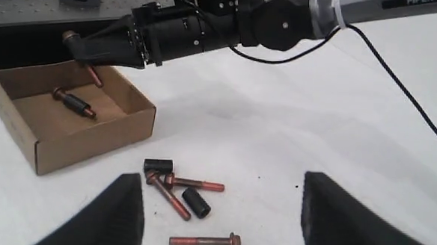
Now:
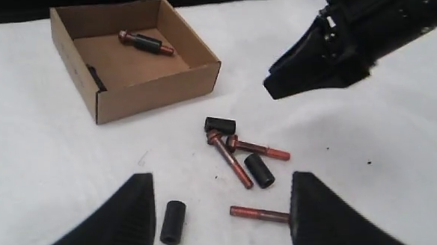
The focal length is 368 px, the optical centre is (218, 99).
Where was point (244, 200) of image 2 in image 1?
[182, 231]
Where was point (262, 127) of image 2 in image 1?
[198, 163]
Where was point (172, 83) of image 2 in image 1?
[109, 130]
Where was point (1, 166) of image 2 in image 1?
out of view
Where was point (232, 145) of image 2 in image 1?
[169, 182]
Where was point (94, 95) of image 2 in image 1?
[33, 146]
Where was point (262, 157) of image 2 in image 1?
[198, 190]
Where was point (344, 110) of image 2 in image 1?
[271, 142]
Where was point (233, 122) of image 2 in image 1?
[170, 161]
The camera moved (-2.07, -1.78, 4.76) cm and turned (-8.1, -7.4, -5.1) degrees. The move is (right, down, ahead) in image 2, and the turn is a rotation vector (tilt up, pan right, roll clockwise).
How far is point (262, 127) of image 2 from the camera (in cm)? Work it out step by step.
Match in image 1: (198, 163)
Lens distortion: small
Without the rotation = (198, 163) rotated by (8.1, 7.4, 5.1) degrees = (242, 110)
Disparity in x = 242 − 262 = -20 px
Pixels from centre = 242 − 218 = 24 px
Depth = (focal length × move right − pixels from centre × move ahead) / disparity = (368 × (-2.07) − 24 × 4.76) / (-20) = (-761.76 − 114.24) / (-20) = -876 / (-20) = 43.8 cm
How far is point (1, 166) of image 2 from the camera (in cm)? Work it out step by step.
Match in image 1: out of view, so can't triangulate
Estimated depth ≈ 32.6 cm
